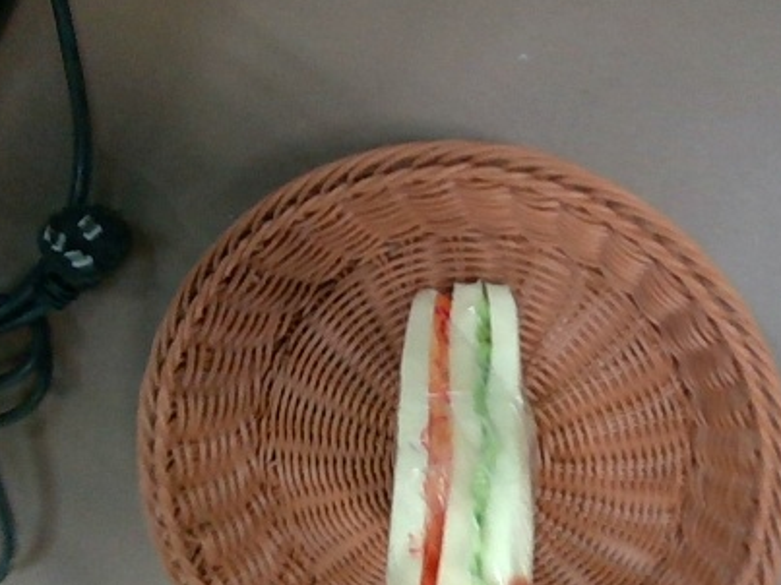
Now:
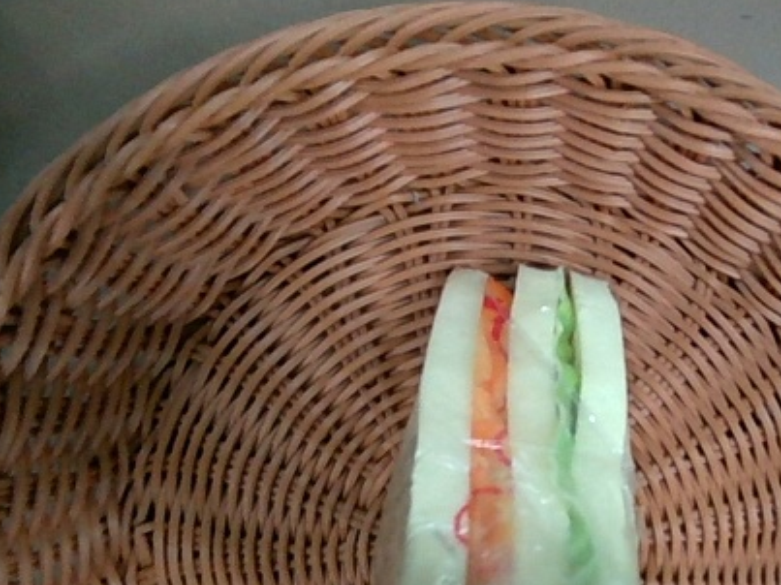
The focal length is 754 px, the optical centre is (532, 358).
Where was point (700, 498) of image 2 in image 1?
[592, 409]
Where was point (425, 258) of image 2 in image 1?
[404, 284]
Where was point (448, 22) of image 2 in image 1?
[379, 160]
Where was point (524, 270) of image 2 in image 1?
[458, 286]
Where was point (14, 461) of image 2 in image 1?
[198, 432]
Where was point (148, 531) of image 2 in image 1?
[275, 464]
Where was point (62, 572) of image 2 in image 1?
[233, 490]
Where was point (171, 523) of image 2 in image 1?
[286, 458]
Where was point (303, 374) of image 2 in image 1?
[345, 363]
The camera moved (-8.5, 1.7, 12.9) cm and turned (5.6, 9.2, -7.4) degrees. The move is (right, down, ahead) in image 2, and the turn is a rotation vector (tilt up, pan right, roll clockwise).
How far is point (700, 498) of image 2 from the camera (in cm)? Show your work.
In image 1: (592, 409)
Lens distortion: small
Without the rotation = (592, 409) rotated by (-5.6, -9.2, 7.4) degrees = (459, 483)
Parallax in x = 459 - 700 = -241 px
Pixels from centre = 459 - 532 = -73 px
Depth = (focal length * move right - pixels from centre * move ahead) / parallax = (754 * (-8.5) - (-73) * 12.9) / (-241) = (-6409 - (-941.7)) / (-241) = -5467.3 / (-241) = 22.7 cm
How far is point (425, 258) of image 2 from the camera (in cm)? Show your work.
In image 1: (404, 284)
Lens distortion: small
Without the rotation = (404, 284) rotated by (-5.6, -9.2, 7.4) degrees = (283, 332)
Parallax in x = 283 - 425 = -142 px
Pixels from centre = 283 - 532 = -249 px
Depth = (focal length * move right - pixels from centre * move ahead) / parallax = (754 * (-8.5) - (-249) * 12.9) / (-142) = (-6409 - (-3212.1)) / (-142) = -3196.9 / (-142) = 22.5 cm
